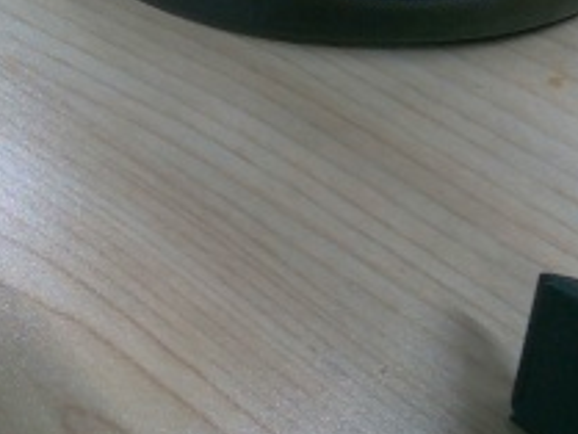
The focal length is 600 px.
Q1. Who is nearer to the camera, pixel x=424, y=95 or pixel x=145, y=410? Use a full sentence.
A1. Comparing pixel x=424, y=95 with pixel x=145, y=410, the nearer to the camera is pixel x=145, y=410.

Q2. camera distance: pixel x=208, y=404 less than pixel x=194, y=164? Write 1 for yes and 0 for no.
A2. 1

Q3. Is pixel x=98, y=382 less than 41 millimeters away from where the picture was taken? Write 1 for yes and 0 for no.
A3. 0

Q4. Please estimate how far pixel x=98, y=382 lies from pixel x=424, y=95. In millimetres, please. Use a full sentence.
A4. From pixel x=98, y=382 to pixel x=424, y=95 it is 88 millimeters.

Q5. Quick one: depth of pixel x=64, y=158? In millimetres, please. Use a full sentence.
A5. From where the picture was taken, pixel x=64, y=158 is about 111 millimeters away.

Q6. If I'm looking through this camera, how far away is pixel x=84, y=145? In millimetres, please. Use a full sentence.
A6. Relative to the camera, pixel x=84, y=145 sits at a depth of 114 millimeters.

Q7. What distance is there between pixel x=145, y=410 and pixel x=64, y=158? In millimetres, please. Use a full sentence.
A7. Pixel x=145, y=410 and pixel x=64, y=158 sit about 51 millimeters from each other.

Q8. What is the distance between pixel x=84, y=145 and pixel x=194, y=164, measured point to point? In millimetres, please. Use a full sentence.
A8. The direct distance between pixel x=84, y=145 and pixel x=194, y=164 works out to 22 millimeters.

